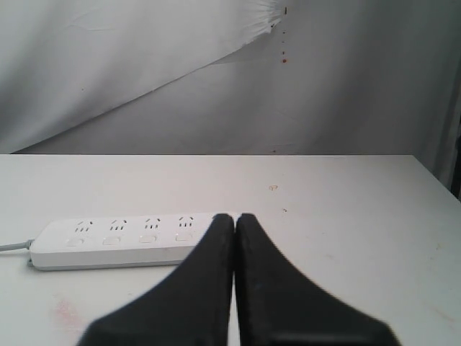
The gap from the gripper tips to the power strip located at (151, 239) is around 307 mm.
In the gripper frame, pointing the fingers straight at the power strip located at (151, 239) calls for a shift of 88 mm to the left and 156 mm down.
